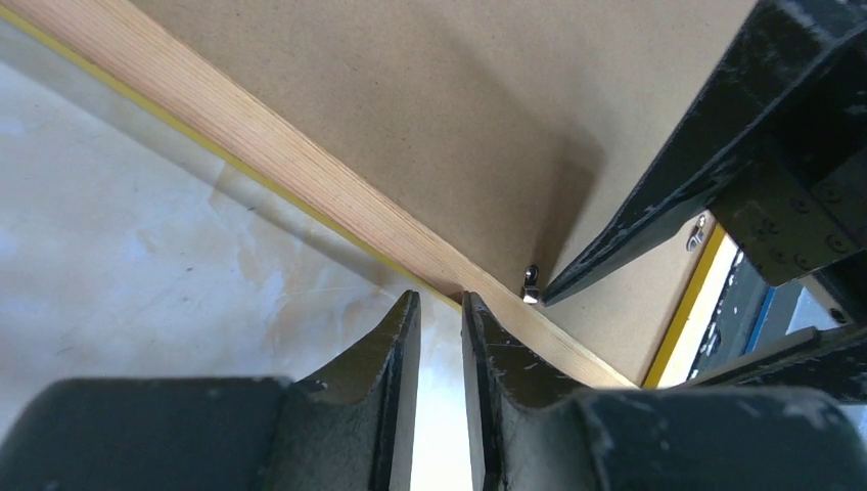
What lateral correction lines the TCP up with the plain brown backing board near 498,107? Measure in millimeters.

Right by 21 millimeters

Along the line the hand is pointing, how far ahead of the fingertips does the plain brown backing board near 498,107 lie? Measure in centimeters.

5.8 centimeters

